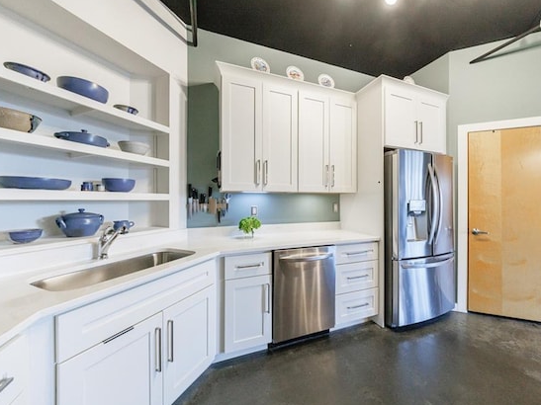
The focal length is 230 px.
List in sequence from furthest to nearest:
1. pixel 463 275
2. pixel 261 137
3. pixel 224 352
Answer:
pixel 463 275, pixel 261 137, pixel 224 352

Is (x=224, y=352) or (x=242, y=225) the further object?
(x=242, y=225)

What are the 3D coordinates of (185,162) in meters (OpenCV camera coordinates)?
(-0.83, -0.39, 2.29)

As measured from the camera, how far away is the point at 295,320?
2.05 metres

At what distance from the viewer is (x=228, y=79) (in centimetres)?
209

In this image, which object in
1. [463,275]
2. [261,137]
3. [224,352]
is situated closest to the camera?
[224,352]

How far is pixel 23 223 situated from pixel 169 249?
862mm

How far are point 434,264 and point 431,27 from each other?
8.07 ft

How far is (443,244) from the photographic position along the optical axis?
250 cm

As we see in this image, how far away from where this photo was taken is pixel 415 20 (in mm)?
2305

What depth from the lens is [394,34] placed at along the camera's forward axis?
2481 millimetres

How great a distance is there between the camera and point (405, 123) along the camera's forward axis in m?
2.49

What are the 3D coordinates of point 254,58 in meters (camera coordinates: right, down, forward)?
(-0.16, -1.48, 2.39)

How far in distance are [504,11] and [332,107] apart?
1742mm

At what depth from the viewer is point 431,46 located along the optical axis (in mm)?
2695

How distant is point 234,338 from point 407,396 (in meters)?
1.26

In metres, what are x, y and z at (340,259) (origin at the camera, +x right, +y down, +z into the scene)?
(0.68, 0.55, 2.26)

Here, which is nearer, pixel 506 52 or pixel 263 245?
pixel 263 245

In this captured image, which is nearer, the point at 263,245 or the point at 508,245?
the point at 263,245

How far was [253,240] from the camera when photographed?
2.25 m

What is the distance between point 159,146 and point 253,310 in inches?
66.3

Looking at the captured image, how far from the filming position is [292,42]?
2.58 metres

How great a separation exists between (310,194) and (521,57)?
2698 millimetres
